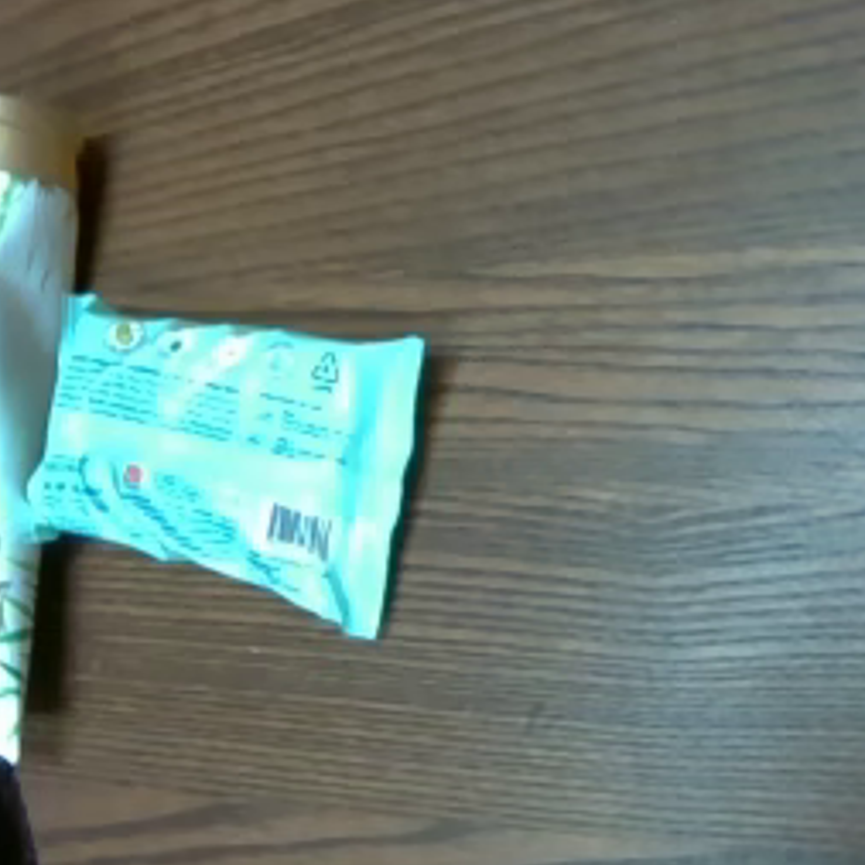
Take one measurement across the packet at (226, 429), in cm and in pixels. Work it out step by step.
Physical size ≈ 7.3 cm
Edges: (202, 567), (245, 328)
Size in pixels = √((245 − 202)² + (567 − 328)²) = 243 px
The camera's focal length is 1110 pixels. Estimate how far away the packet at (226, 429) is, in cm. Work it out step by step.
Depth = focal length × physical size / size in pixels = 1110 × 7.3 / 243 = 33.3 cm
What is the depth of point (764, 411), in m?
0.310
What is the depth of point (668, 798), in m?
0.302
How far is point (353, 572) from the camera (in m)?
0.327
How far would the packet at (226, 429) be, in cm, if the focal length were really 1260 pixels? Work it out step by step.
Depth = focal length × physical size / size in pixels = 1260 × 7.3 / 243 = 37.9 cm
